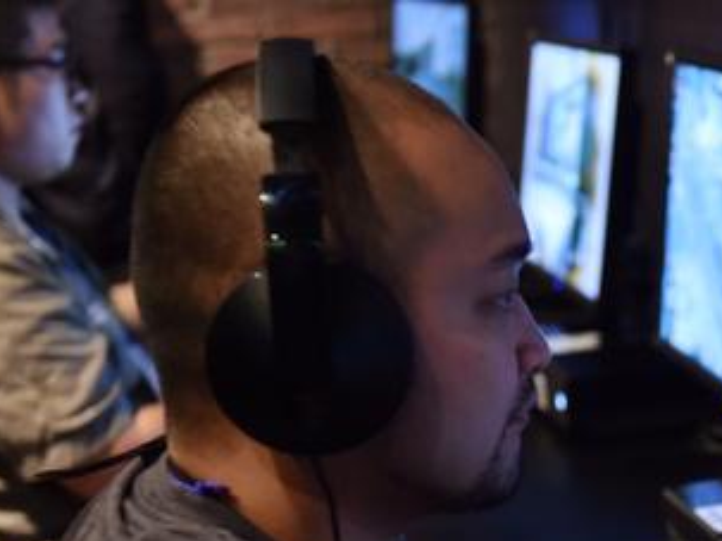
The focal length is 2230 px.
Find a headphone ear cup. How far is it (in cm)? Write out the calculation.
Pixel: (344, 351)
Edges: (208, 380), (411, 356)
Span in pixels = √((411 - 208)² + (380 - 356)²) = 204 px
True span ≈ 10.9 cm
Depth = focal length · true span / span in pixels = 2230 · 10.9 / 204 = 119.2 cm
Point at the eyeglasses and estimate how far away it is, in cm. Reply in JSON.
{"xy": [39, 63], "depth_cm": 198.2}
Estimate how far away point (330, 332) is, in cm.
117.7
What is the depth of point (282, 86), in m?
1.171
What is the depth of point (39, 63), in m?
1.982
